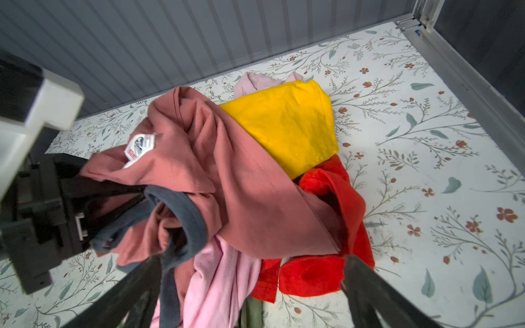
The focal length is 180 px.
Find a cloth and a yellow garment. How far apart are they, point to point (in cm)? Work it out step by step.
Cloth: pixel (309, 276), depth: about 22.2 cm
Yellow garment: pixel (285, 115), depth: about 22.9 cm
Offset across the image: about 18.6 cm
Depth offset = 22.9 - 22.2 = 0.7 cm
Total distance = sqrt(offset across the image^2 + depth offset^2) = sqrt(18.6^2 + 0.7^2) = 18.6 cm
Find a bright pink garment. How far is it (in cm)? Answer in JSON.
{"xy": [252, 82], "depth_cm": 45.5}
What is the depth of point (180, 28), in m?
0.485
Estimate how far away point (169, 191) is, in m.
0.156
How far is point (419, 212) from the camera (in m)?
0.233
